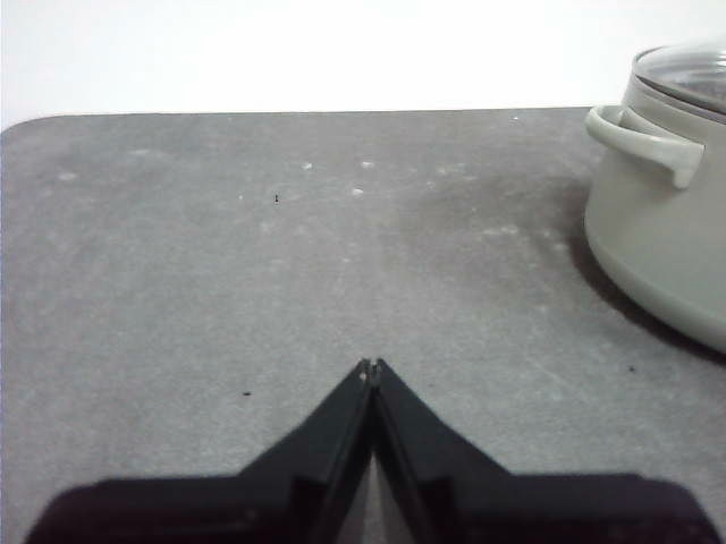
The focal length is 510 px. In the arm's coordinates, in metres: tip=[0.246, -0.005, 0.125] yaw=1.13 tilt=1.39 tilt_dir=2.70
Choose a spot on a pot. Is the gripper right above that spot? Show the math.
Pot: pixel (656, 204)
Spot straight below the gripper: below the image
Gap right in the image ≈ 0.158 m
Gap up in the image ≈ 0.180 m
Image right, in the arm's axes = (cos(yaw), sin(yaw)) = (cos(1.13), sin(1.13)) = (0.427, 0.904)
Image up, in the arm's axes = (-sin(yaw), cos(yaw)) = (-0.904, 0.427)
Move = gap right * image right + gap up * image up = 0.158 * (0.427, 0.904) + 0.180 * (-0.904, 0.427) = (-0.095, 0.220) m
New position = tip + move = (0.246, -0.005) + (-0.095, 0.220) = (0.151, 0.215) m
Length of the move = sqrt((-0.095)^2 + 0.220^2) = 0.240 m
Lined up (within 0.02 m)? 0.240 >= 0.02, so no
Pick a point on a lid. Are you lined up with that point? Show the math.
Lid: pixel (705, 79)
Spot straight below the gripper: below the image
Gap right in the image ≈ 0.239 m
Gap up in the image ≈ 0.304 m
Image right, in the arm's axes = (cos(yaw), sin(yaw)) = (cos(1.13), sin(1.13)) = (0.427, 0.904)
Image up, in the arm's axes = (-sin(yaw), cos(yaw)) = (-0.904, 0.427)
Move = gap right * image right + gap up * image up = 0.239 * (0.427, 0.904) + 0.304 * (-0.904, 0.427) = (-0.173, 0.346) m
New position = tip + move = (0.246, -0.005) + (-0.173, 0.346) = (0.073, 0.341) m
Length of the move = sqrt((-0.173)^2 + 0.346^2) = 0.387 m
Lined up (within 0.02 m)? 0.387 >= 0.02, so no
